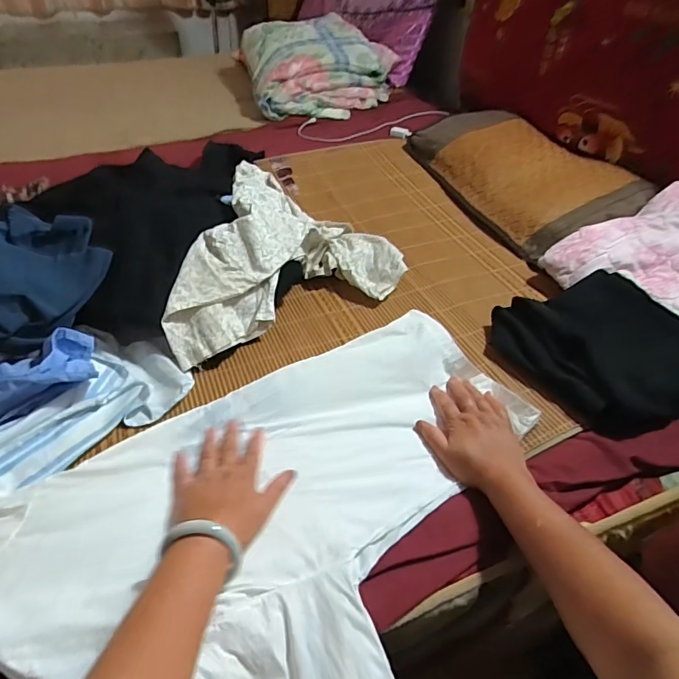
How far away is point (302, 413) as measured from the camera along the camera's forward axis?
2.041ft

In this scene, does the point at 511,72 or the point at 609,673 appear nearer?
the point at 609,673

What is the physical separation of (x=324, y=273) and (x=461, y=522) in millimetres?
475

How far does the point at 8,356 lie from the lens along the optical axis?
617mm

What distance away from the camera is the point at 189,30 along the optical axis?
2372 mm

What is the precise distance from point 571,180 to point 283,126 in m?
0.821

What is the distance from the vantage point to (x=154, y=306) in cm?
65.1

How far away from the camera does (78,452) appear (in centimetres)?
55.7

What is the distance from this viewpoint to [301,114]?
4.715 feet

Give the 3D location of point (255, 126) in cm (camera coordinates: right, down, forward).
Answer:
(-25.2, -63.9, 141.9)

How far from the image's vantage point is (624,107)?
1.029 m

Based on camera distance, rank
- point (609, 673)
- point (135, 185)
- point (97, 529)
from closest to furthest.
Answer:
point (609, 673) → point (97, 529) → point (135, 185)

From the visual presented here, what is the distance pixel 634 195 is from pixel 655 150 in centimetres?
13.4

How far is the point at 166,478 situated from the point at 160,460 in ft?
0.082

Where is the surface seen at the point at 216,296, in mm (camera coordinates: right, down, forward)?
(-177, -62, 682)

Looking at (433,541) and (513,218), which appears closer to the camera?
(433,541)

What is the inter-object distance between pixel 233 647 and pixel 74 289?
481mm

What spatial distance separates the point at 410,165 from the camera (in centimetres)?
122.1

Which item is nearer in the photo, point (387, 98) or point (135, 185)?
point (135, 185)

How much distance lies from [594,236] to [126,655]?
86.9 centimetres

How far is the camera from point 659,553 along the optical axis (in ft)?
1.629

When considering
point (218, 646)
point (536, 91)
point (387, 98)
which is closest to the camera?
point (218, 646)

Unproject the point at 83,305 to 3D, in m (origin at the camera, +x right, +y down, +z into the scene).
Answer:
(-0.347, -0.046, 0.641)
